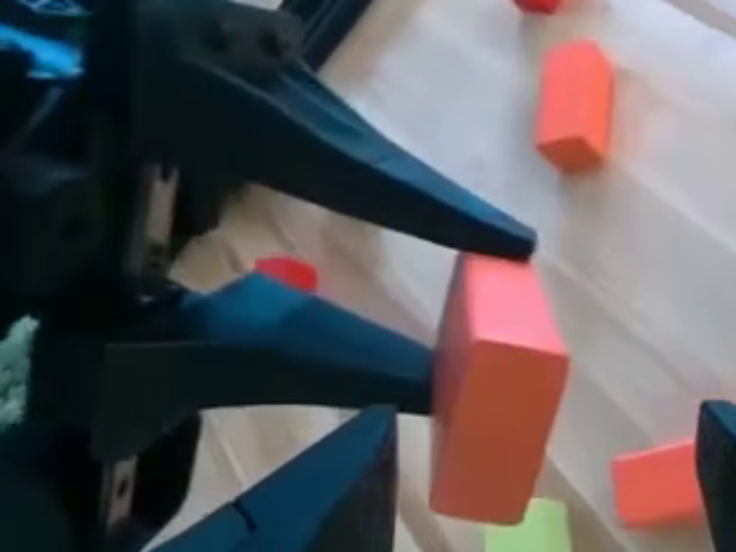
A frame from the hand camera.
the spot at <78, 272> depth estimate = 0.18 metres
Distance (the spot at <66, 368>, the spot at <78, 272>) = 0.02 metres
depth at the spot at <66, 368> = 0.18 metres
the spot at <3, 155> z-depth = 0.17 metres
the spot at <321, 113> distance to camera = 0.17 metres
